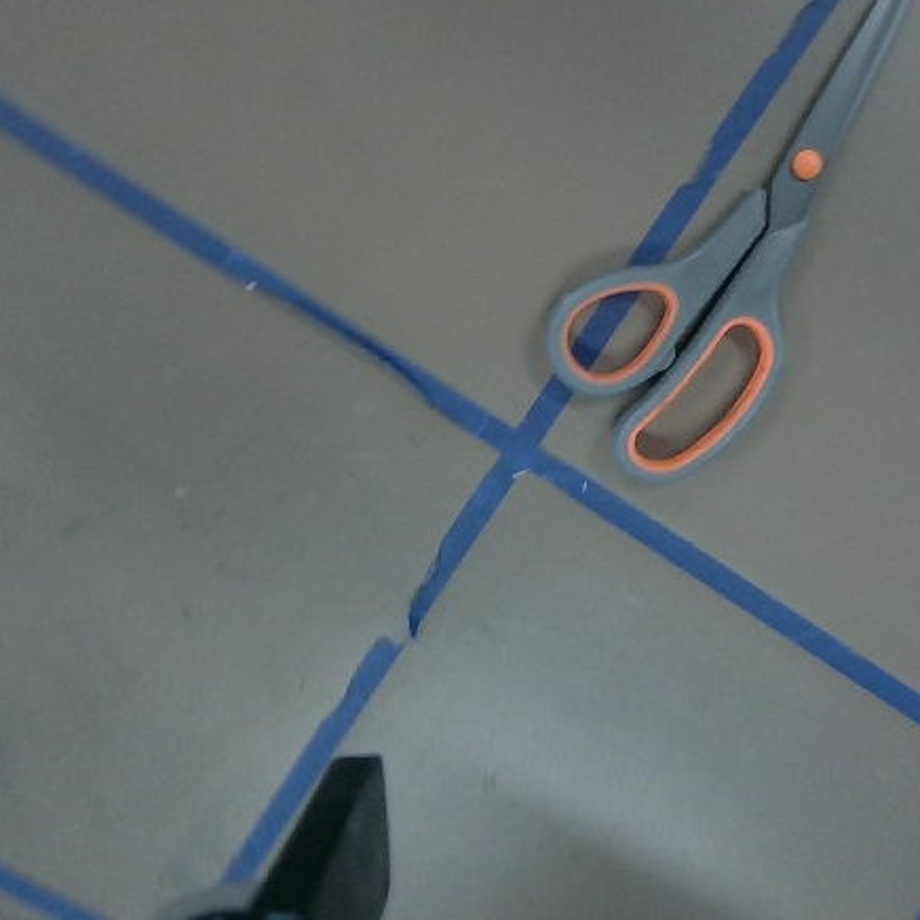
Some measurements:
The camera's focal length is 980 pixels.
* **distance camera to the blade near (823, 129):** 13.3 inches
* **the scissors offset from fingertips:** right: 1.1 inches / up: 3.3 inches / forward: 7.6 inches
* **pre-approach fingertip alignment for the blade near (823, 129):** right: 2.5 inches / up: 5.4 inches
